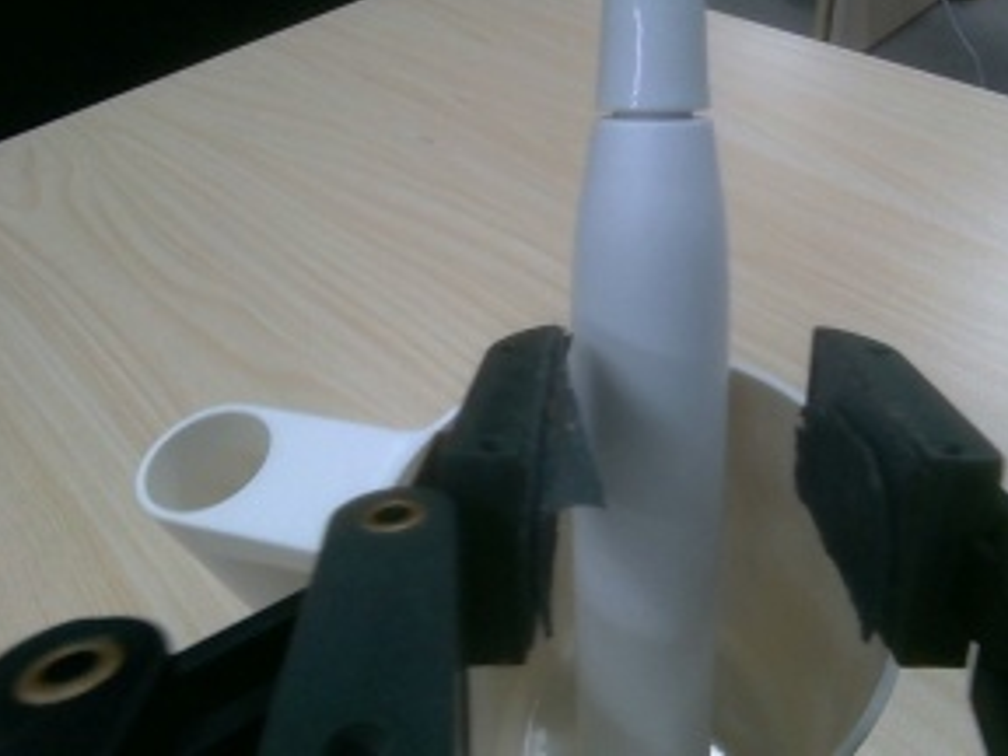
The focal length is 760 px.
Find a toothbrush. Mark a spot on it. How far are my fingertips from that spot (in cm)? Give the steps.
Where the fingertips would meet: at (674, 394), depth ≈ 11.2 cm
Toothbrush: at (649, 348), depth ≈ 9.0 cm
Forward = object depth - fingertip depth = 9.0 - 11.2 = -2.2 cm
Right of the fingertips ≈ -0.5 cm
Down from the fingertips ≈ -0.7 cm
Straight-line distance = √(forward² + right² + down²) = √((-2.2)² + (-0.5)² + (-0.7)²) = 2.4 cm
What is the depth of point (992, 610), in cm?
7.0
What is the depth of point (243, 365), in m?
0.273
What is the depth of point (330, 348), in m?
0.276
